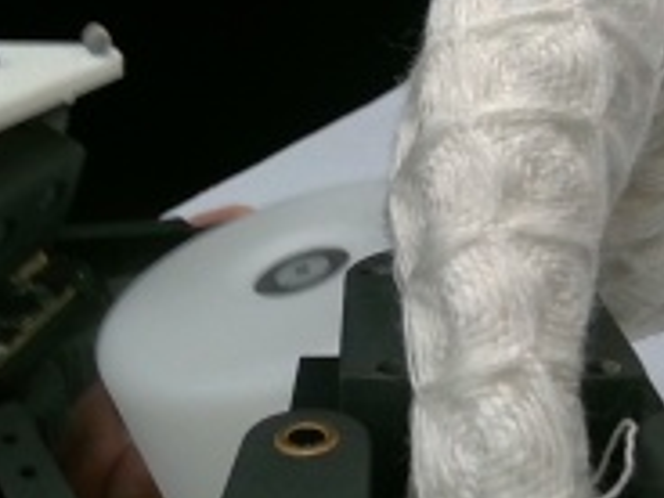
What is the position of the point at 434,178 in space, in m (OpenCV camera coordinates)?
(0.010, -0.007, 0.076)

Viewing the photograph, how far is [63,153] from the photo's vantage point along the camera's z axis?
0.17 metres

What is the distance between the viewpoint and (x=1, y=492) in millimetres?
145

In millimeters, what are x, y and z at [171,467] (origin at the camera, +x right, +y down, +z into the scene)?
(-28, 39, 142)

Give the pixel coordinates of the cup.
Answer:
(229,319)

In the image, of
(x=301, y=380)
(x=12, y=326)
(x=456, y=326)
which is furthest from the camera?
(x=12, y=326)

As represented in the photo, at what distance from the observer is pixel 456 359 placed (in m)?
0.07

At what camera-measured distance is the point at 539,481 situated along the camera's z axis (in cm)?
6.3

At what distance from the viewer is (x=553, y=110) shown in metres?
0.07

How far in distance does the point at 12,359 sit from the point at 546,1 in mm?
134

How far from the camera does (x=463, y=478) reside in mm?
66

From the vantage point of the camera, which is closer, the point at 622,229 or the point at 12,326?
the point at 622,229

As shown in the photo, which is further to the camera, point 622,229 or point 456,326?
point 622,229

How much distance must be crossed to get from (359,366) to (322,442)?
1.2cm

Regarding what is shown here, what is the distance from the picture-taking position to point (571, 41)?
7.3cm

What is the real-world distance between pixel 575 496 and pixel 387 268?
0.05 m

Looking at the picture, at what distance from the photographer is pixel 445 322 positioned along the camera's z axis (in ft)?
0.23

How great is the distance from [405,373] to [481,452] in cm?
1.8
